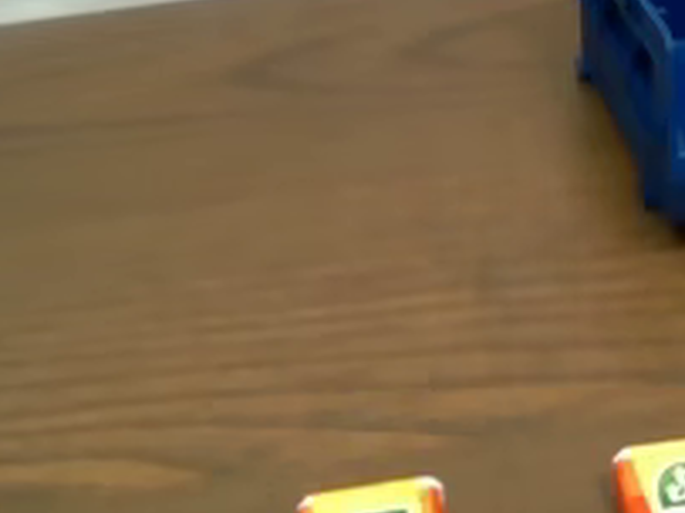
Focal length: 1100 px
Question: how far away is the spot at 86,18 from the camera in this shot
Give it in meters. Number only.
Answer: 0.605

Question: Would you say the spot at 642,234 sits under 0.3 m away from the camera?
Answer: no

